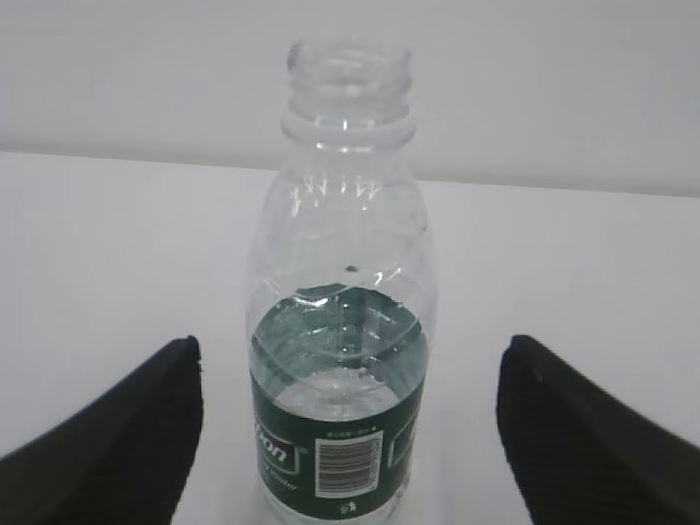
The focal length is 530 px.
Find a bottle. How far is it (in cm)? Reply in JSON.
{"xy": [341, 312], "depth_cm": 14.7}
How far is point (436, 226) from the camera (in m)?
0.388
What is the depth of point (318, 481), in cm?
17.3
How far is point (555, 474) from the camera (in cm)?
9.3
